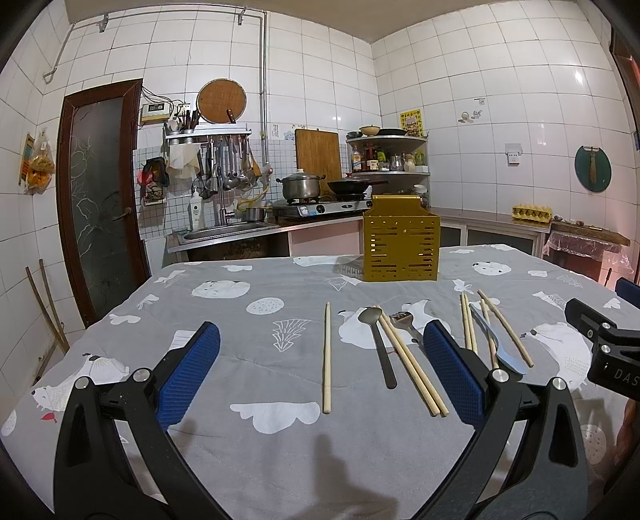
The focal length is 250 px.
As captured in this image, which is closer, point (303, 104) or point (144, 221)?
point (144, 221)

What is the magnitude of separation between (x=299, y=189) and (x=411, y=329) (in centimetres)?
132.1

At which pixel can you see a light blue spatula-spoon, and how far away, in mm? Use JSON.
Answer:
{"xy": [496, 340], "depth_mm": 234}

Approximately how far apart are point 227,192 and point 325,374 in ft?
5.060

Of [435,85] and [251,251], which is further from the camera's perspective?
[435,85]

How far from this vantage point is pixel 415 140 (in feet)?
6.432

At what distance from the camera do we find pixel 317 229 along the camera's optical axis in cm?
142.1

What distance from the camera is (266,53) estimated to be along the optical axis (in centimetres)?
147.1

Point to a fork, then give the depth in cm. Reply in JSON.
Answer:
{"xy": [406, 325], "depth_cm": 31.1}

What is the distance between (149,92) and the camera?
107.8 centimetres

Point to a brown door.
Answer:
[100, 192]

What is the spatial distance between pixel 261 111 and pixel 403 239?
1.661 meters

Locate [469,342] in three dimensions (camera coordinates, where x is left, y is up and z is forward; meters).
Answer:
(-0.179, -0.105, 0.244)

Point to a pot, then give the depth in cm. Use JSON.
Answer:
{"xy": [300, 186], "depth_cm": 149.0}

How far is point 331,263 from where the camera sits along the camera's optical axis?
58.6 cm

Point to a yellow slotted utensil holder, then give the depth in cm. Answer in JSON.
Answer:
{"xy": [401, 238], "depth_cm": 45.0}

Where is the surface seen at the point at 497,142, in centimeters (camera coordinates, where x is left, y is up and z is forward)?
(-139.5, 88.3, 142.2)

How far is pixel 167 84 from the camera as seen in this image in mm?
1141

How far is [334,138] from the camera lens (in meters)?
1.988

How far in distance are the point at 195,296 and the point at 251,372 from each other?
251mm

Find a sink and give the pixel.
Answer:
(224,234)

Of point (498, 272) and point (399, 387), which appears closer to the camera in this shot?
point (399, 387)

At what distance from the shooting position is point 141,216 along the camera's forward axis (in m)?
1.273
